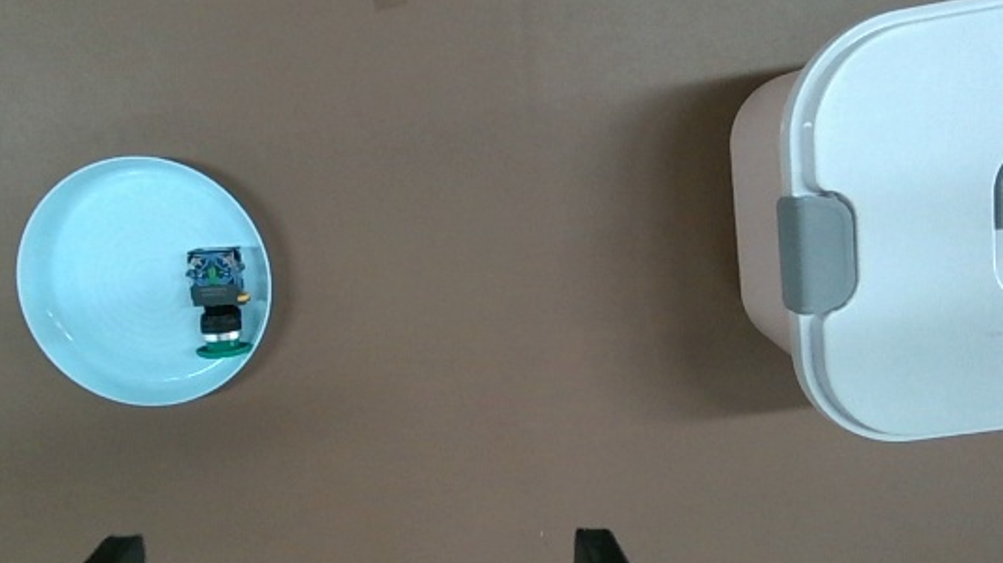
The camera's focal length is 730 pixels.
Give your best guess for how wide the pale blue plate is. I need it in mm. Number only.
186
Compute the depth of the pale blue plate in camera coordinates. I need it in mm. Number only.
541
